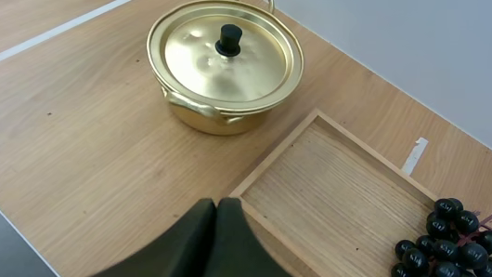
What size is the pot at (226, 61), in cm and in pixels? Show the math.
Physical size ≈ 16.6 cm
Edge pixels: (201, 0), (255, 126)
Size in the image = √((255 - 201)² + (126 - 0)²) = 137 px
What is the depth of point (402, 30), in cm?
46.6
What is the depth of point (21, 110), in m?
0.378
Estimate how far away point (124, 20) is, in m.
0.490
